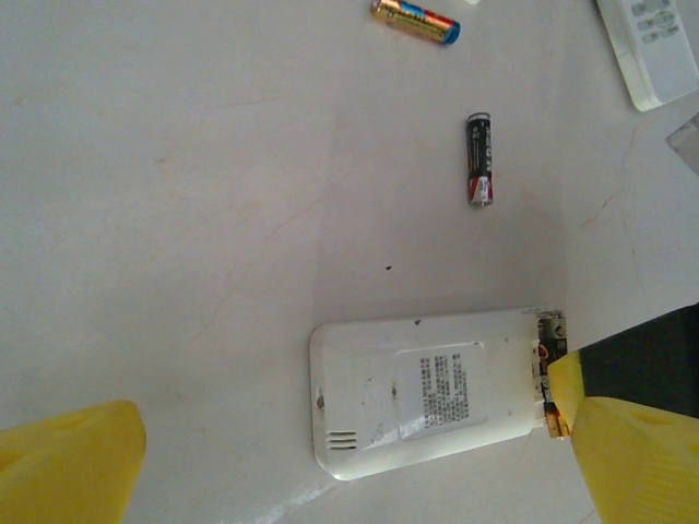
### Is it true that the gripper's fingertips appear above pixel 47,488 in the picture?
Yes.

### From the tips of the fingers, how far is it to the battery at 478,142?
~0.149 m.

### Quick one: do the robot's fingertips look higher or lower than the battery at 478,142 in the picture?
Lower.

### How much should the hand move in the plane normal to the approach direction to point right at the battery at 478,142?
Right by 0.057 m, then up by 0.036 m.

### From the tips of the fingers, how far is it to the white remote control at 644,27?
~0.284 m.

